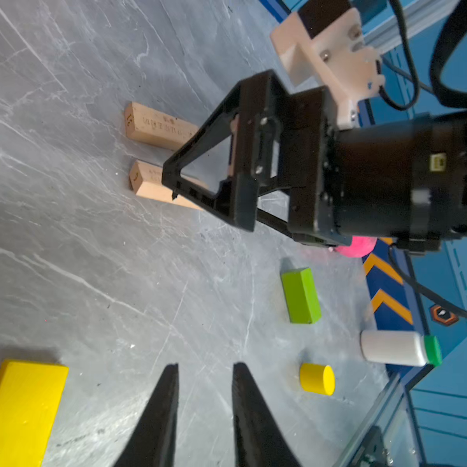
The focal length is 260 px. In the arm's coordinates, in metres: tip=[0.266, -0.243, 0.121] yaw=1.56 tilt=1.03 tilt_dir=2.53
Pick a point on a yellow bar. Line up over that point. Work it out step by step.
Yellow bar: at (14, 429)
Where the gripper would land: (87, 356)
Offset right in the image ~ -0.036 m
Offset up in the image ~ -0.026 m
Image right, in the arm's axes = (cos(yaw), sin(yaw)) = (cos(1.56), sin(1.56)) = (0.011, 1.000)
Image up, in the arm's axes = (-sin(yaw), cos(yaw)) = (-1.000, 0.011)
Move = offset right * image right + offset up * image up = -0.036 * (0.011, 1.000) + (-0.026) * (-1.000, 0.011) = (0.026, -0.036) m
Goal = tip + move = (0.266, -0.243) + (0.026, -0.036) = (0.292, -0.279) m
Length of the move = sqrt(0.026**2 + (-0.036)**2) = 0.044 m
Already lined up (within 0.02 m)? 0.044 >= 0.02, so no
